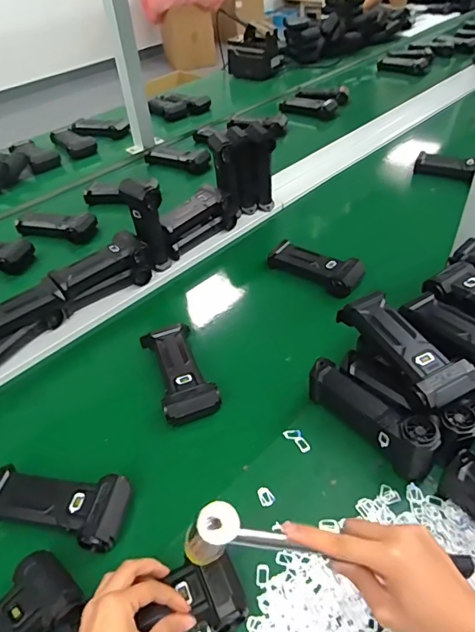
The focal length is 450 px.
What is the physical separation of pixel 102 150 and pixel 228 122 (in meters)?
0.351

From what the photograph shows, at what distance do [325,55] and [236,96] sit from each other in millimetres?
374

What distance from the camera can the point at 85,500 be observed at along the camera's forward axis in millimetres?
481

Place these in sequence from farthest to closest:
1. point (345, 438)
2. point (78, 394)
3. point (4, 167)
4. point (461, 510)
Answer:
point (4, 167)
point (78, 394)
point (345, 438)
point (461, 510)

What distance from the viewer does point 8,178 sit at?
1072 mm

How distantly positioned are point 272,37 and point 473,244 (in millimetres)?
1190

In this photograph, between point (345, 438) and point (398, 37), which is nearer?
point (345, 438)

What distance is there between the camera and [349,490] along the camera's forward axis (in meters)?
0.487

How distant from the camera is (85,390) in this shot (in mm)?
767

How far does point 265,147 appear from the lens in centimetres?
82.9

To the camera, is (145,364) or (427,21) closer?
(145,364)

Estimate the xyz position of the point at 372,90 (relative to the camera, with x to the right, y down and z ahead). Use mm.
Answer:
(543, -906, 1823)

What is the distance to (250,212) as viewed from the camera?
0.918 metres

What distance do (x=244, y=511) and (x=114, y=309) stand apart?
1.364ft

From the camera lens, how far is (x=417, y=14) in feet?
6.630

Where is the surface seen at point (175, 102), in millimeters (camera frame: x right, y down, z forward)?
(-181, -628, 1332)

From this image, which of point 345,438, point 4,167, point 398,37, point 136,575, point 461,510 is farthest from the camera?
point 398,37

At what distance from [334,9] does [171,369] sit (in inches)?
61.31

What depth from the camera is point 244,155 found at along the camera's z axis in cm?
84.6

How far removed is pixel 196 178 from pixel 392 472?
82.4cm

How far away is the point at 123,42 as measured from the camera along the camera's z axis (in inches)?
40.26

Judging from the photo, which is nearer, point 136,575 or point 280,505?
point 136,575

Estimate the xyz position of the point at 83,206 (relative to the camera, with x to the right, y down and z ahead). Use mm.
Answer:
(-348, -249, 1027)
